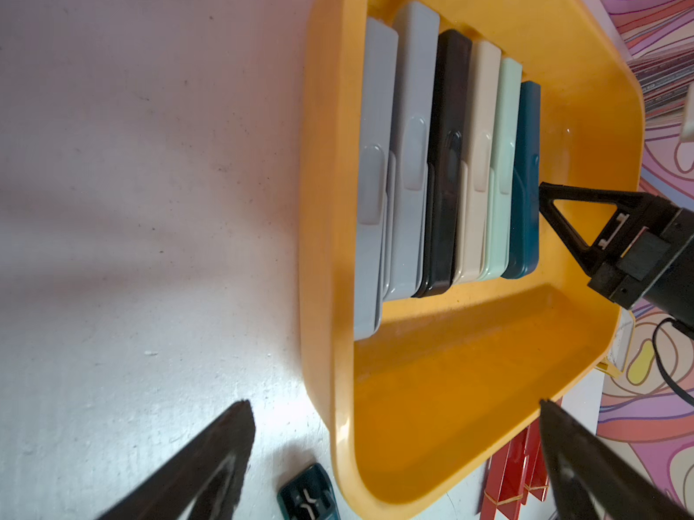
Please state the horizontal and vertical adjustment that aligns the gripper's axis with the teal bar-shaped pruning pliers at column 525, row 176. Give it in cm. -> 9.9 centimetres to the right / 3.7 centimetres up
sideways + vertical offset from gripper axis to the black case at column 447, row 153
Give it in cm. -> 3.2 centimetres to the right / 5.9 centimetres up
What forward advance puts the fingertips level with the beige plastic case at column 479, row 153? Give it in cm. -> About 12.8 centimetres
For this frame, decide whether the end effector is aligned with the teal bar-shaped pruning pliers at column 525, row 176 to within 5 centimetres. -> No
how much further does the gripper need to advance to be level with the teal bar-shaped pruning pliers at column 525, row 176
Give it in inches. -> About 6.1 inches
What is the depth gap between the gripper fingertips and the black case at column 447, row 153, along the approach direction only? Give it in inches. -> About 4.3 inches
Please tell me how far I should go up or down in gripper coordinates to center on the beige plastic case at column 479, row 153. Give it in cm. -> 5.6 centimetres up
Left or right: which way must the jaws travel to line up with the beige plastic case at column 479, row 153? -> Right
